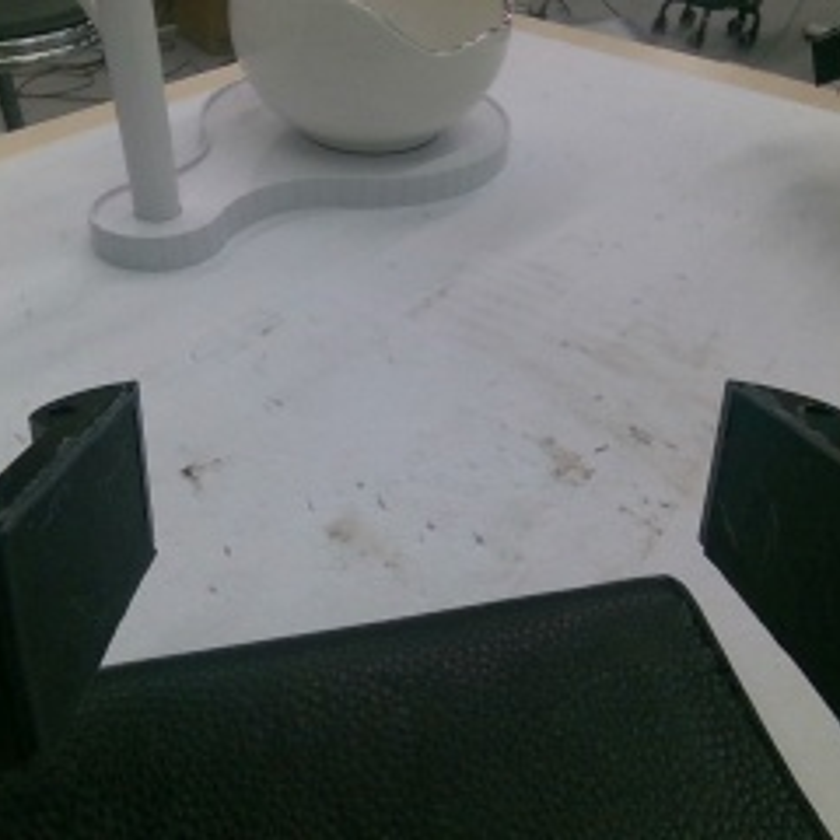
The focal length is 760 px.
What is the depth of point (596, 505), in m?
0.228
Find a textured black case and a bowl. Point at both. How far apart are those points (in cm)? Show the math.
Textured black case: pixel (537, 715), depth ≈ 15.9 cm
Bowl: pixel (369, 68), depth ≈ 32.6 cm
Gap across the image ≈ 21.6 cm
Depth gap = 32.6 - 15.9 = 16.7 cm
Straight-line distance = √(gap across the image² + depth gap²) = √(21.6² + 16.7²) = 27.3 cm
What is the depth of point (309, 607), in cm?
19.8
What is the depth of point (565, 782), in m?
0.149
